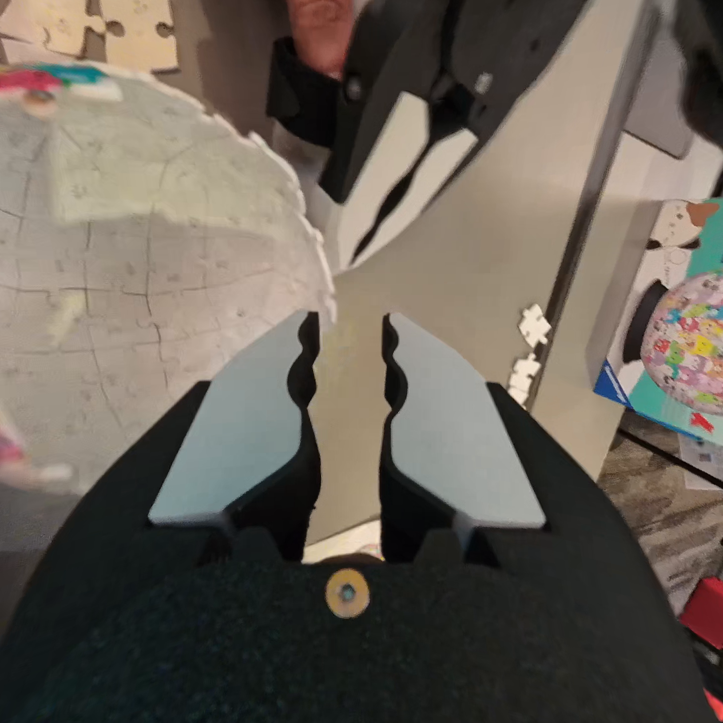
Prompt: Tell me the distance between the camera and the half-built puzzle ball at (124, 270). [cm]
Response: Estimated at 15.0 centimetres.

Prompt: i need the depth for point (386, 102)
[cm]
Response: About 10.3 centimetres from the camera.

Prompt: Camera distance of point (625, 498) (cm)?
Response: 205.1 centimetres or so.

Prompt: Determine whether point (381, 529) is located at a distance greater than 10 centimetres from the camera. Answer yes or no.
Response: Yes.

